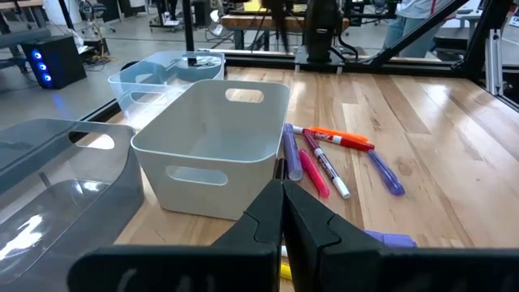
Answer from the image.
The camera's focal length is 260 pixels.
<question>Tell me whether the white bin at (211,146) needs to go down or up in the image to reach the bins at (235,191).
(A) down
(B) up</question>
<answer>(A)</answer>
<question>Would the white bin at (211,146) need to move right or left in this photo to end up aligned with the gripper?
(A) right
(B) left</question>
<answer>(A)</answer>
<question>Looking at the white bin at (211,146), would the bins at (235,191) have to come closer to the camera or go farther from it to end up there?
(A) farther
(B) closer</question>
<answer>(A)</answer>
<question>Looking at the image, are the gripper's fingertips to the left or to the right of the bins at (235,191)?
(A) left
(B) right</question>
<answer>(B)</answer>
